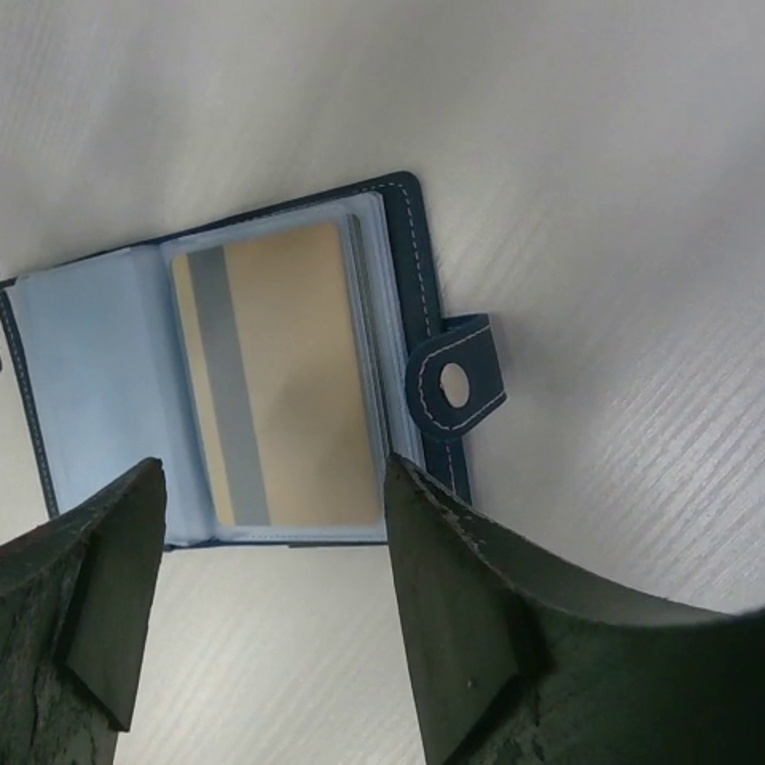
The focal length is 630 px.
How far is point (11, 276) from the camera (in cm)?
23.3
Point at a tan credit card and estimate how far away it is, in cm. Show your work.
Position in the image: (265, 311)
Edges: (254, 240), (298, 527)
Apparent size = √((298 - 254)² + (527 - 240)²) = 290 px
True size ≈ 8.5 cm
Distance = focal length · true size / apparent size = 630 · 8.5 / 290 = 18.5 cm
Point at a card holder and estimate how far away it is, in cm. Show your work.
Position in the image: (98, 335)
Edges: (216, 223), (302, 543)
Apparent size = √((302 - 216)² + (543 - 223)²) = 331 px
True size ≈ 10.0 cm
Distance = focal length · true size / apparent size = 630 · 10.0 / 331 = 19.0 cm
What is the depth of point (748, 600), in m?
0.150
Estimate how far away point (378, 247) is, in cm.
16.7
